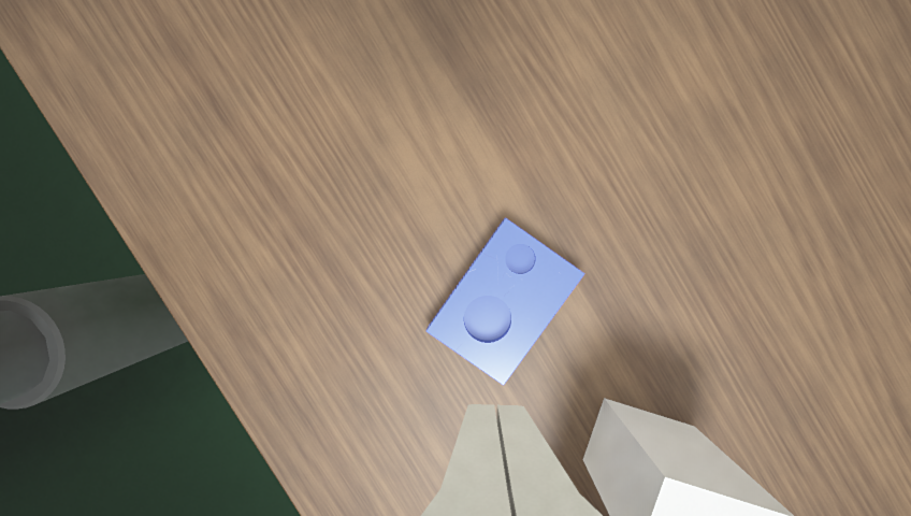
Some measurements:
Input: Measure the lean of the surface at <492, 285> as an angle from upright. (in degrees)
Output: 90 deg
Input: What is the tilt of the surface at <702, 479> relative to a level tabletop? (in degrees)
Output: 90 deg
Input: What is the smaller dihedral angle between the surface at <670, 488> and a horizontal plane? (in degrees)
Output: 0 deg
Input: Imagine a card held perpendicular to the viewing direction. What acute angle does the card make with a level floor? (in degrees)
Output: 4 deg
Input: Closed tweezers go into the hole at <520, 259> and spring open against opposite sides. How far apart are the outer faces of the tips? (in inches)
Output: 1in
